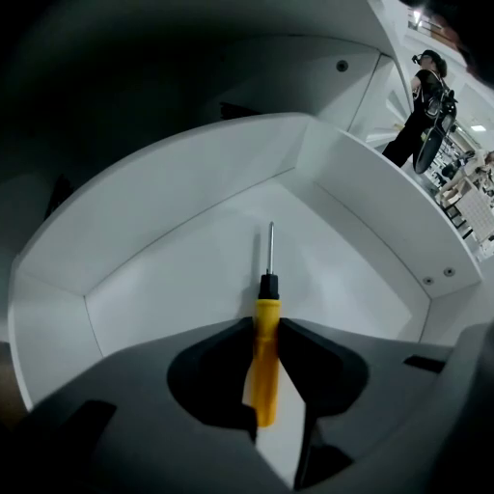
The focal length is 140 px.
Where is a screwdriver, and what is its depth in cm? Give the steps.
Location: (264, 362)
Edges: (254, 324), (278, 325)
Apparent span = √((278 - 254)² + (325 - 324)²) = 24 px
Physical span ≈ 1.7 cm
Distance from the camera = focal length · physical span / apparent span = 140 · 1.7 / 24 = 9.9 cm
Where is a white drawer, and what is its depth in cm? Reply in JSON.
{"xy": [180, 290], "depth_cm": 10.7}
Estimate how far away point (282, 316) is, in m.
0.11
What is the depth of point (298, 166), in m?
0.19
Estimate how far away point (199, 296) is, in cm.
10.7
